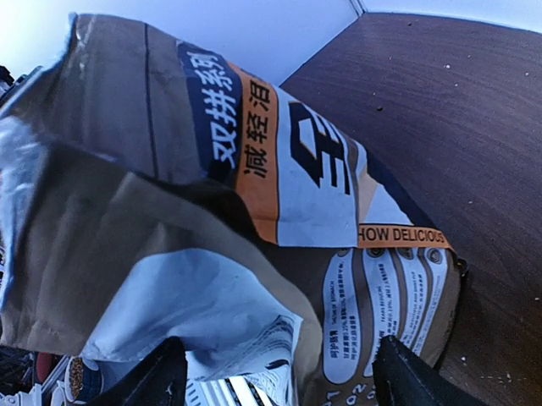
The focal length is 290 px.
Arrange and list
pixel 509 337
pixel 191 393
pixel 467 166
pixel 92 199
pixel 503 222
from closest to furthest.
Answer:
pixel 92 199
pixel 509 337
pixel 503 222
pixel 467 166
pixel 191 393

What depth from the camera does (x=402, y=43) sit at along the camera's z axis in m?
0.489

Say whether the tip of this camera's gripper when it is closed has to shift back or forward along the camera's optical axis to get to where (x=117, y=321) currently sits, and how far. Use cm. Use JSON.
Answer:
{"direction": "back", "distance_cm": 2.1}

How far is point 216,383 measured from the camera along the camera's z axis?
32.5 cm

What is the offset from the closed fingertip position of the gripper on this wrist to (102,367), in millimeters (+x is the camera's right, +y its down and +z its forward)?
(-377, 306, 380)

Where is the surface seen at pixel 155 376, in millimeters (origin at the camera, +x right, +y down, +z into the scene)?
(-35, 51, 68)

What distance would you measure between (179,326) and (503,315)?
272 millimetres

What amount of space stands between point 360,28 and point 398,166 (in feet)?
1.573

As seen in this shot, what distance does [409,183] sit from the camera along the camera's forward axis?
1.080 feet

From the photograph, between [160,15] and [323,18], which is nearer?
[160,15]

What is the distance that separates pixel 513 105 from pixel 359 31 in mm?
454

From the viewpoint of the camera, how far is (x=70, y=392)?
1.288 ft

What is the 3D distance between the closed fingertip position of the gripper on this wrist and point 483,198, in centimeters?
29.0

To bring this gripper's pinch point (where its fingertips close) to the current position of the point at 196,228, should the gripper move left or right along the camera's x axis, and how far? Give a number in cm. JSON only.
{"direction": "left", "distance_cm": 2.4}

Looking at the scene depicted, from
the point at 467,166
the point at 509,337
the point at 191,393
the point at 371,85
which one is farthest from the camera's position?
the point at 371,85

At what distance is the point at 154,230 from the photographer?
0.073 m

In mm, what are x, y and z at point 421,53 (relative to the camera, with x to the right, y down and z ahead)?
(272, -275, 441)

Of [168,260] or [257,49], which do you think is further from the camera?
[257,49]

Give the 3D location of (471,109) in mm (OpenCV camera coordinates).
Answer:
(274, -129, 324)

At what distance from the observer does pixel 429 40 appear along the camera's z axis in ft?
1.471

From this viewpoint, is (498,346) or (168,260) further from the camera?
(498,346)

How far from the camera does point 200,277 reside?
84mm

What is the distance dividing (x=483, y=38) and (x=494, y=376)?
52.9cm

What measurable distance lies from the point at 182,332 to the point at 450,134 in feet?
1.252

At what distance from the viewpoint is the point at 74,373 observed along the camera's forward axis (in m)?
0.415

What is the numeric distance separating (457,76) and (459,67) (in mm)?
27

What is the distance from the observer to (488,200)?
25.7 cm
